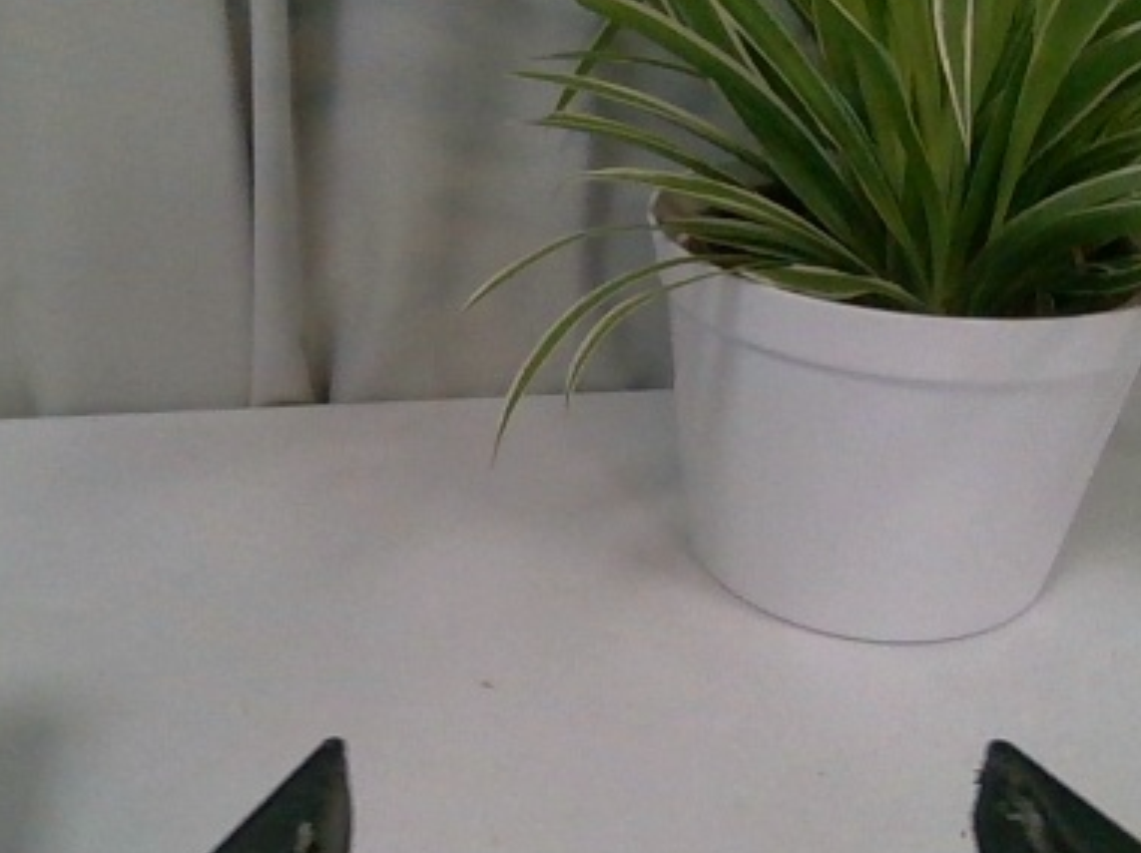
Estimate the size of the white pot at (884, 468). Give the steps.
Real size ~ 13.9 cm
Edge pixels: (681, 452), (1094, 468)
Size in the image = sqrt((1094 - 681)**2 + (468 - 452)**2) = 413 px
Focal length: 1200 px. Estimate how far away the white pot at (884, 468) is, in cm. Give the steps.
Depth = focal length * real size / size in the image = 1200 * 13.9 / 413 = 40.4 cm
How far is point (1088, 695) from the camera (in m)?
0.398
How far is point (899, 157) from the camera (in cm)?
37.6
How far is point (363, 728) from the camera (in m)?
0.385
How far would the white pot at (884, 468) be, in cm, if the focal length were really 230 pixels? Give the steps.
Depth = focal length * real size / size in the image = 230 * 13.9 / 413 = 7.7 cm
